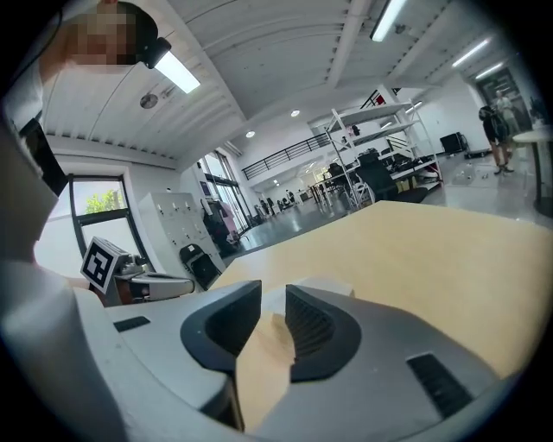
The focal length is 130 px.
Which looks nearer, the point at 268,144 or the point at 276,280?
the point at 276,280

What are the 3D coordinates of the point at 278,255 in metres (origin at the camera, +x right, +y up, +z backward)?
(0.022, -0.163, -0.600)

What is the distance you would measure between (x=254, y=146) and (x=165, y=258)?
4.614 m

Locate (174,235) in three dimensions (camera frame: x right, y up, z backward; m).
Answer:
(-1.342, -0.189, -1.521)

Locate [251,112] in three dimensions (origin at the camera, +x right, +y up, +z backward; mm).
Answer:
(-415, 2044, -2022)

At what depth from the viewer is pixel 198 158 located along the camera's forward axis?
7.824ft

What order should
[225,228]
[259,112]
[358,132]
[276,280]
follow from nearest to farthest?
1. [276,280]
2. [358,132]
3. [259,112]
4. [225,228]

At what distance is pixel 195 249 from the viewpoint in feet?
5.737

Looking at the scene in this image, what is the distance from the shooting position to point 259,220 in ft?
15.442

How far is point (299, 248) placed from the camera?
0.584 meters

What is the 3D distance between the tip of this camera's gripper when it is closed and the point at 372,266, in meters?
0.301

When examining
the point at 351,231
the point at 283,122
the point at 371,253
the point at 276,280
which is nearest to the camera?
the point at 371,253

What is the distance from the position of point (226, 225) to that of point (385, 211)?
3.201 meters

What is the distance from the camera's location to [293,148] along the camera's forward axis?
4.491 metres

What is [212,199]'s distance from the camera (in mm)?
3362

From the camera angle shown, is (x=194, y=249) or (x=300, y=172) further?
(x=300, y=172)

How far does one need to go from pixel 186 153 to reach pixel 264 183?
2.828m

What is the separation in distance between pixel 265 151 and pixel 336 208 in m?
3.390

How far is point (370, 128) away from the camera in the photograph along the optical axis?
2945mm

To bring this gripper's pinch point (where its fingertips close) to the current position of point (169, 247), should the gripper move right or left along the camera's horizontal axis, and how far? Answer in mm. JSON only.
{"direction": "left", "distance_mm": 1330}

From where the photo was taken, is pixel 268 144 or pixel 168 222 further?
pixel 268 144

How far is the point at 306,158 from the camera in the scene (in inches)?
173.76

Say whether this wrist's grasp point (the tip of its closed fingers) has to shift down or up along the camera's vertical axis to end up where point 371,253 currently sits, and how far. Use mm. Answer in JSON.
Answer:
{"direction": "down", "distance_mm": 37}

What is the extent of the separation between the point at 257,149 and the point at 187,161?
288.2cm

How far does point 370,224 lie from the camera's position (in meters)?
0.471

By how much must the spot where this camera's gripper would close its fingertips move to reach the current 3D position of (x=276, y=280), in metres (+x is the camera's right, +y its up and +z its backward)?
(0.017, -0.143, -0.305)

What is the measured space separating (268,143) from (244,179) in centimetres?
164.6
